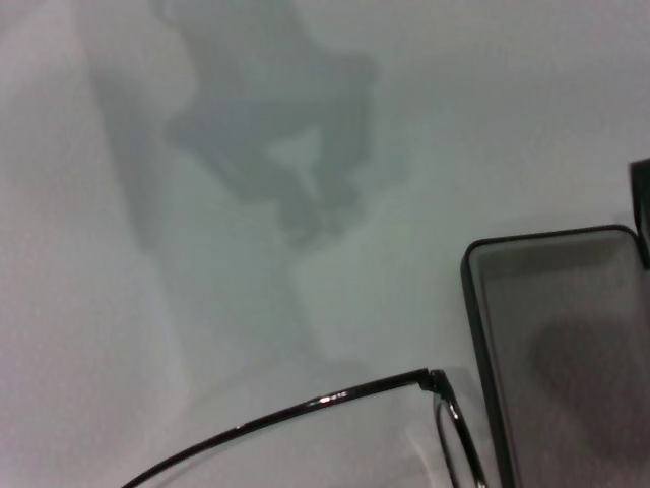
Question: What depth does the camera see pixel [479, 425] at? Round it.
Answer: About 21 cm.

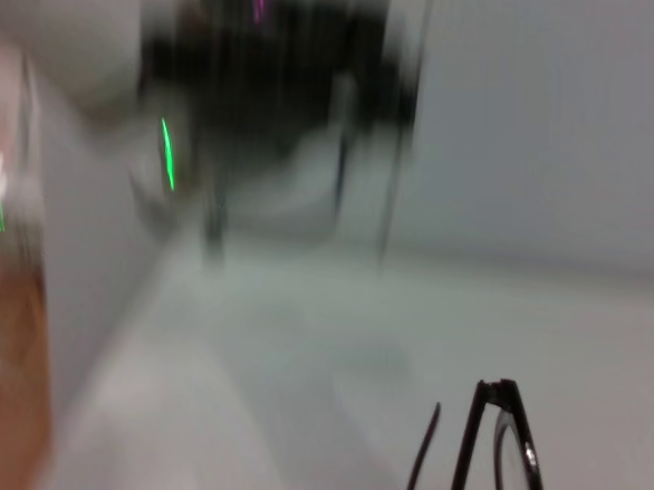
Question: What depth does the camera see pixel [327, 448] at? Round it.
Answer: About 43 cm.

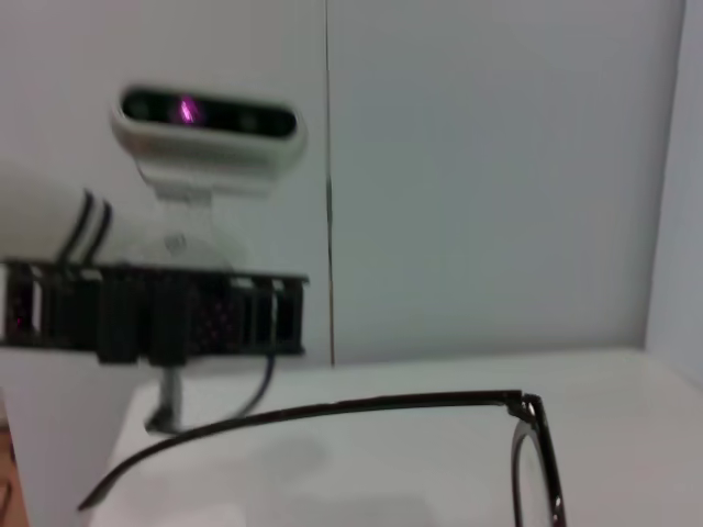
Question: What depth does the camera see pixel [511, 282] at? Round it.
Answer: About 69 cm.

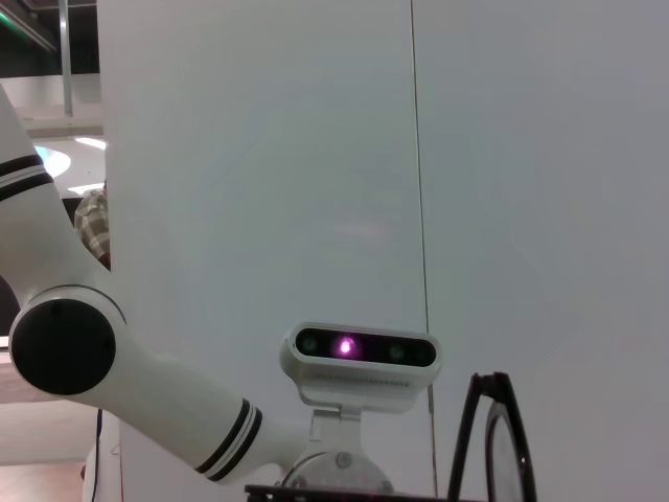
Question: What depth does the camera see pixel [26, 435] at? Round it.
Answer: About 385 cm.

